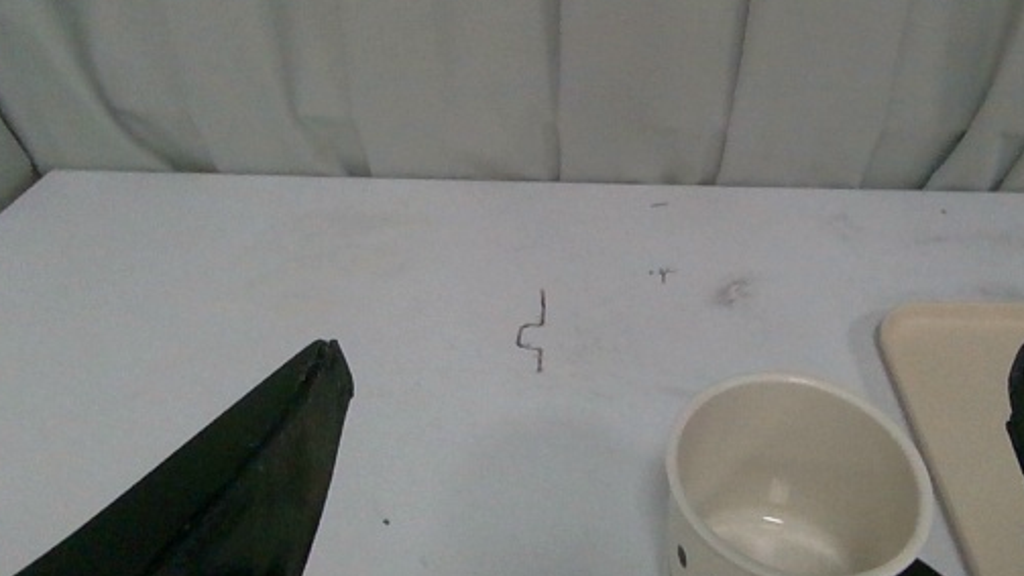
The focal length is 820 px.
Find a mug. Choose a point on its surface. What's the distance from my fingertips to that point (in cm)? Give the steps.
Where the fingertips would meet: at (659, 347), depth ≈ 10.2 cm
Mug: at (792, 520), depth ≈ 37.8 cm
Forward = object depth - fingertip depth = 37.8 - 10.2 = 27.6 cm
Right of the fingertips ≈ 8.7 cm
Down from the fingertips ≈ 13.9 cm
Distance = √(forward² + right² + down²) = √(27.6² + 8.7² + 13.9²) = 32.1 cm
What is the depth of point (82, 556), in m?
0.065
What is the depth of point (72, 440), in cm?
41.5
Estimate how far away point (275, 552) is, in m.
0.083
